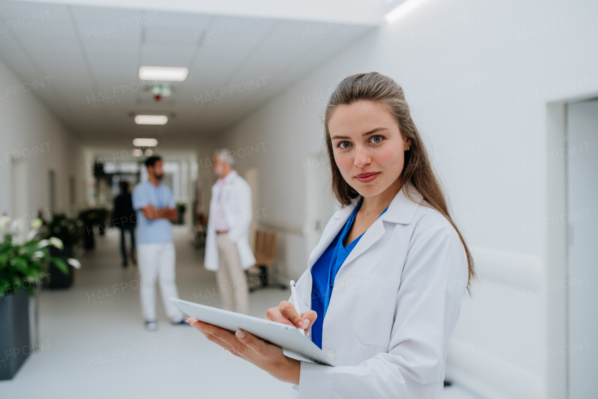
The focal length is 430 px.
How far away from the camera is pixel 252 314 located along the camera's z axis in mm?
5082

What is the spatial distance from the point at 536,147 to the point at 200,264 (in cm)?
769

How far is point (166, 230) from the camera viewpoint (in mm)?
4668

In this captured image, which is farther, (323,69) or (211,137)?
(211,137)

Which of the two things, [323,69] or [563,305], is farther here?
[323,69]

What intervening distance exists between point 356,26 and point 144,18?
6.54 ft

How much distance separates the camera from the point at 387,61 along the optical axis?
409 cm

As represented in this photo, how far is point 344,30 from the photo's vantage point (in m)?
4.30

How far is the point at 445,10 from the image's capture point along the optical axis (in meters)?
3.29

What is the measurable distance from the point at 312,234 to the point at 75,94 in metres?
4.53

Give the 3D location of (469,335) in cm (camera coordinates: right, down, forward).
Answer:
(128, 103, 325)

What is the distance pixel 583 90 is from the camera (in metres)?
2.29

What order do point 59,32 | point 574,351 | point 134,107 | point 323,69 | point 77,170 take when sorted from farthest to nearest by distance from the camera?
point 77,170, point 134,107, point 323,69, point 59,32, point 574,351

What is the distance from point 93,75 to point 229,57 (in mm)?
2080

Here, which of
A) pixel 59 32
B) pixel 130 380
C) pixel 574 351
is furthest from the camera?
pixel 59 32

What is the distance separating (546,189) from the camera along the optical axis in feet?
8.43

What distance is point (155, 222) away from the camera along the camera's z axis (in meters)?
4.62

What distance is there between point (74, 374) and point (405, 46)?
3966 millimetres

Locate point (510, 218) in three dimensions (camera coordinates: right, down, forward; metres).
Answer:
(1.39, 0.13, 2.82)

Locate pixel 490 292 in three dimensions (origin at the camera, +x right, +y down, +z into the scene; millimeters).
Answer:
(1343, 649, 3025)

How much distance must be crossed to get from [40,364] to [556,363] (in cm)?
399

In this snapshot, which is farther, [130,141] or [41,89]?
[130,141]

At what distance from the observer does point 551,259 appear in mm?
2604
